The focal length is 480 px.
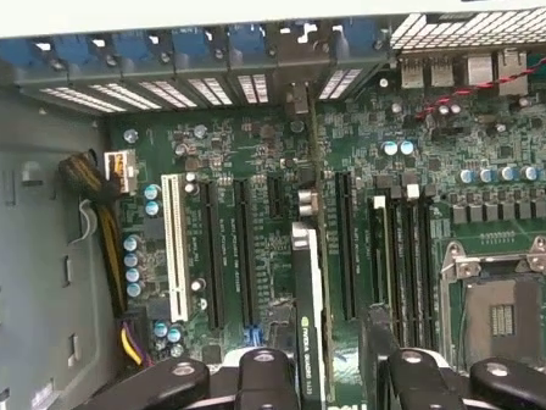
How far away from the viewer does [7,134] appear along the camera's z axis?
192 millimetres

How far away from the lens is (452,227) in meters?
0.292

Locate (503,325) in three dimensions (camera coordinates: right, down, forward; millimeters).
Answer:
(145, 75, 296)

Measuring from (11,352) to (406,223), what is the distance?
210mm

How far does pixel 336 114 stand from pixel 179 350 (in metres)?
0.172

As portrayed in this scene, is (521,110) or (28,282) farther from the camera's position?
(521,110)

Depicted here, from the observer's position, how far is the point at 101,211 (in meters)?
0.270

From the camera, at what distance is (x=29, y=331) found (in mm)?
204

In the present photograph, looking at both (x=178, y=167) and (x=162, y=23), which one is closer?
(x=162, y=23)

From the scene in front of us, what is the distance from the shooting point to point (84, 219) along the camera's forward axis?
25.2 cm

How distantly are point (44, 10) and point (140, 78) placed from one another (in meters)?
0.052

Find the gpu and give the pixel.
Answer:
(308, 293)

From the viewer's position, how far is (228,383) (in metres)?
0.105

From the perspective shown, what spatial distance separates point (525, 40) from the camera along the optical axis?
24.5 cm

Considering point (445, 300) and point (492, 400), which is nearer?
point (492, 400)

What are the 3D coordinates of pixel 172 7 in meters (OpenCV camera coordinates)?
(-0.029, -0.058, 0.139)

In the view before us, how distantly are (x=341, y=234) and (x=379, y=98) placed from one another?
86 mm

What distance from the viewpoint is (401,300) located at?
0.294 meters
